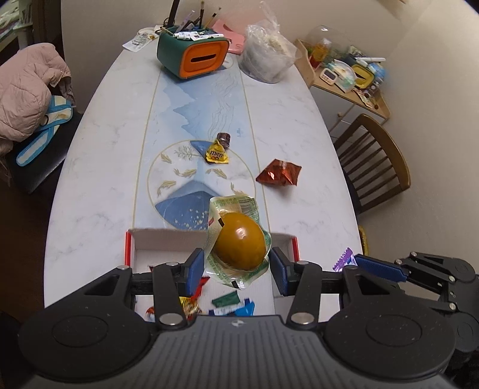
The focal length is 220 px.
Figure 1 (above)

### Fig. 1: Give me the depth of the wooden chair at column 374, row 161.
104.0 centimeters

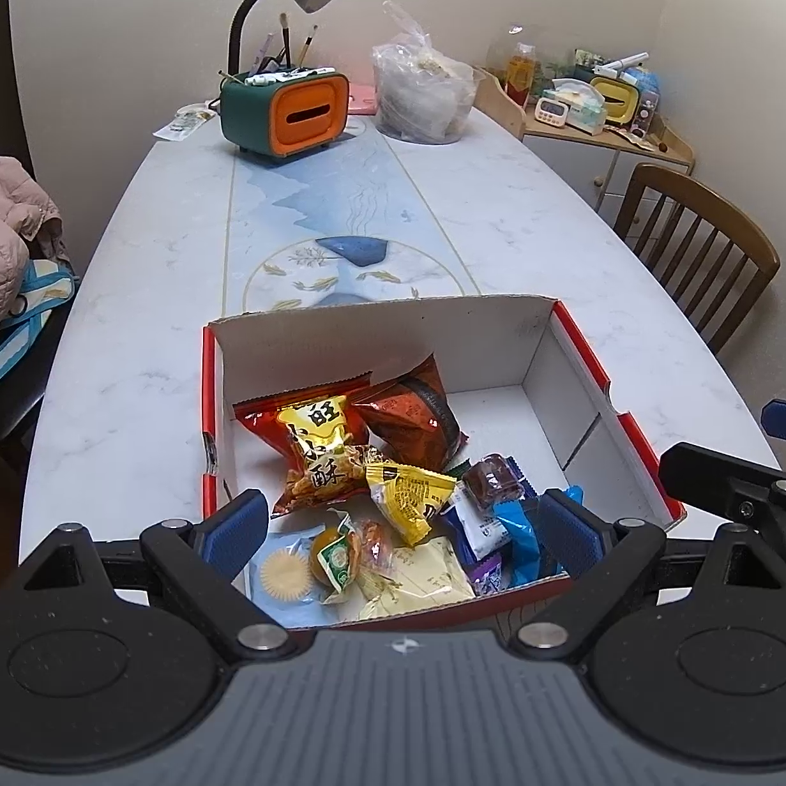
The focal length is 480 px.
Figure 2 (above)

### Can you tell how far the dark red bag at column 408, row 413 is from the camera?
33.5 centimeters

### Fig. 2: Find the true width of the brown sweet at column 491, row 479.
3.8 centimeters

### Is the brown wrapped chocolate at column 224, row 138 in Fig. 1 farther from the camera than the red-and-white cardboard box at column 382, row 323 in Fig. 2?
Yes

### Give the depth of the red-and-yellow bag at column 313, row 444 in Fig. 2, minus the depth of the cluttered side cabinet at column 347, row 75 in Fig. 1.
-56.6 centimeters

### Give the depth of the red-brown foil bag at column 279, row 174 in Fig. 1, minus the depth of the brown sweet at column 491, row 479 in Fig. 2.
19.0 centimeters

